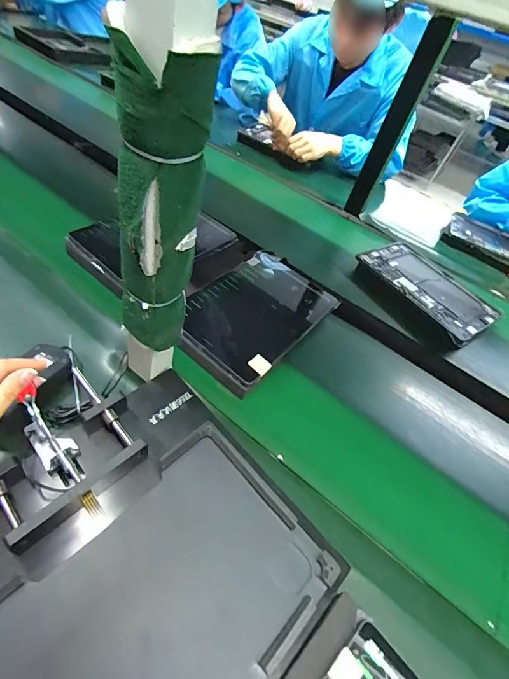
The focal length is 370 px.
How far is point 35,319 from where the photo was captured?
0.49m

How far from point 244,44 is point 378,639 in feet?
5.66

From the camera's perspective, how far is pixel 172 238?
0.30 m

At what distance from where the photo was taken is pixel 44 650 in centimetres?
29.0

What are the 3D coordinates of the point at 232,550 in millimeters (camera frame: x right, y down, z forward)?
(-22, 192, 355)

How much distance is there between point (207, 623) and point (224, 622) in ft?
0.04

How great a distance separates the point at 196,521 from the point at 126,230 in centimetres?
27.8

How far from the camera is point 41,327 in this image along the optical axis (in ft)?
1.62

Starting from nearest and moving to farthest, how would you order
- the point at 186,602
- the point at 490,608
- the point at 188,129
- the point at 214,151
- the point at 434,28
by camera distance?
1. the point at 188,129
2. the point at 186,602
3. the point at 490,608
4. the point at 434,28
5. the point at 214,151

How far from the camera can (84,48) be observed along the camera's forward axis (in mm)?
1219

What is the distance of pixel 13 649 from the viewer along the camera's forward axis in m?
0.28

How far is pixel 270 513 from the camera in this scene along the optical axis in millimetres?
381

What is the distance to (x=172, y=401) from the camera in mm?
440

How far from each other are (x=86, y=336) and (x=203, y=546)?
30.3 cm

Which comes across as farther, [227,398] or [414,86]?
[414,86]

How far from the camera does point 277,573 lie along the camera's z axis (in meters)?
0.35

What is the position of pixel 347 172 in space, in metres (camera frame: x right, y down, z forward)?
(0.273, -0.501, 1.074)

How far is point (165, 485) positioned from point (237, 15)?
165.3 cm

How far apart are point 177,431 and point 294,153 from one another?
34.56 inches

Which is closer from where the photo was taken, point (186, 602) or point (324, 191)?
point (186, 602)

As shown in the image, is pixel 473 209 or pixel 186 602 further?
pixel 473 209

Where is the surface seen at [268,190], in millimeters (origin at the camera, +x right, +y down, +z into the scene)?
(34, -397, 945)

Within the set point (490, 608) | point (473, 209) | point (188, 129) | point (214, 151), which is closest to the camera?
point (188, 129)
